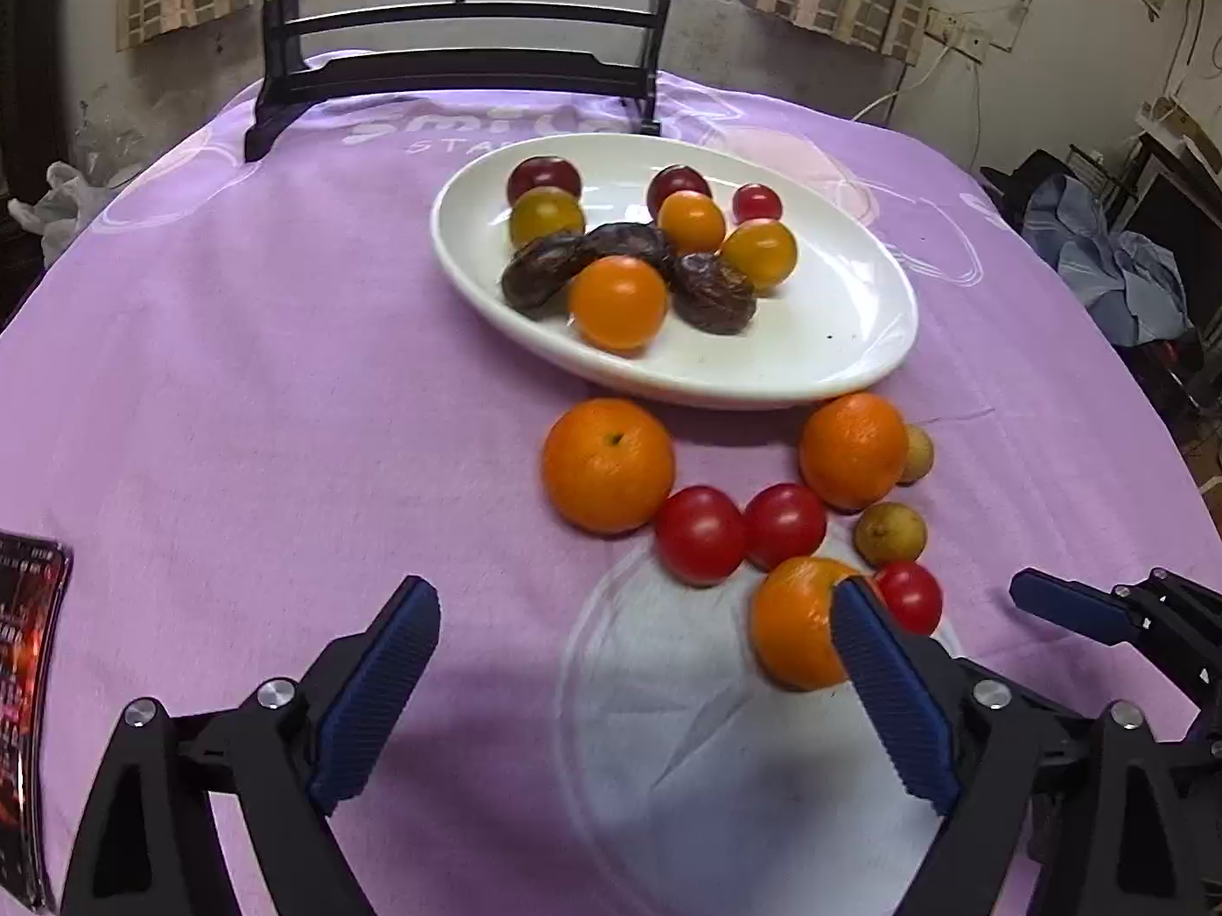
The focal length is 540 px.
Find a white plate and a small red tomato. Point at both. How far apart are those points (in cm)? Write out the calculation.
White plate: pixel (842, 320), depth ≈ 26.8 cm
Small red tomato: pixel (701, 537), depth ≈ 16.2 cm
Difference across the image ≈ 13.1 cm
Depth difference = 26.8 - 16.2 = 10.6 cm
Total distance = sqrt(difference across the image^2 + depth difference^2) = sqrt(13.1^2 + 10.6^2) = 16.9 cm
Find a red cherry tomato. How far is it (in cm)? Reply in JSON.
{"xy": [905, 584], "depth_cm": 15.9}
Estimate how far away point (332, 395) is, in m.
0.193
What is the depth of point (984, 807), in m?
0.045
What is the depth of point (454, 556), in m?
0.164
